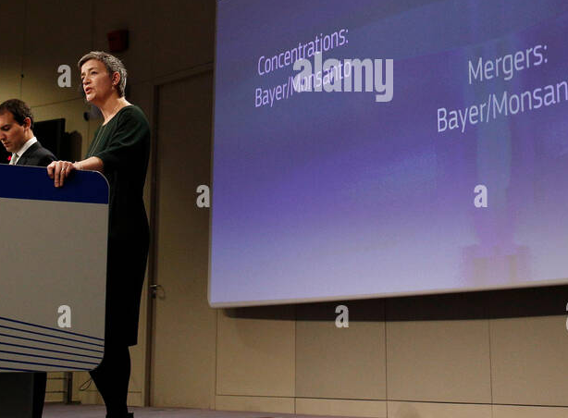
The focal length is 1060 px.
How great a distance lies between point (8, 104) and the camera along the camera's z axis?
3.34 meters

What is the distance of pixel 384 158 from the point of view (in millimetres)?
4586

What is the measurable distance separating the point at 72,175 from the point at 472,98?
196 cm

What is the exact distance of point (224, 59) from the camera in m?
5.80

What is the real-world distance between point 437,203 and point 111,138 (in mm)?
1738

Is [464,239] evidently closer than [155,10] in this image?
Yes

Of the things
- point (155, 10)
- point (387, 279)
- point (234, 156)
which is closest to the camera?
point (387, 279)

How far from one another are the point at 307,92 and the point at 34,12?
3452 millimetres

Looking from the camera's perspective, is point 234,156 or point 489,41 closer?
point 489,41

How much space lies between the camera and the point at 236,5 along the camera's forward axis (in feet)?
18.8

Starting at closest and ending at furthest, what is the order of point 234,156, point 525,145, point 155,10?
point 525,145, point 234,156, point 155,10

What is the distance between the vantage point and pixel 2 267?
2.54 metres

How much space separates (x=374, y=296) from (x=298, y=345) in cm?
117

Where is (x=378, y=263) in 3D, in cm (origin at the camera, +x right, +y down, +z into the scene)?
(41, 23, 460)

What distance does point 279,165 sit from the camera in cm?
522

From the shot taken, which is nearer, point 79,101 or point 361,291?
point 361,291

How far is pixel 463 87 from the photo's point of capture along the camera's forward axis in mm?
4172

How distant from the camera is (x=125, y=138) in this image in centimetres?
292

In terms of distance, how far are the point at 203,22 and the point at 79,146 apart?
1452mm

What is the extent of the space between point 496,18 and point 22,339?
7.59 ft

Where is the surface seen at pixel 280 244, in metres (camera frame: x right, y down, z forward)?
(-0.01, 0.17, 5.21)

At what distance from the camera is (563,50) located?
3738 mm

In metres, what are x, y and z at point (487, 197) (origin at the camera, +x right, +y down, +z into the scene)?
(0.77, -0.04, 4.03)
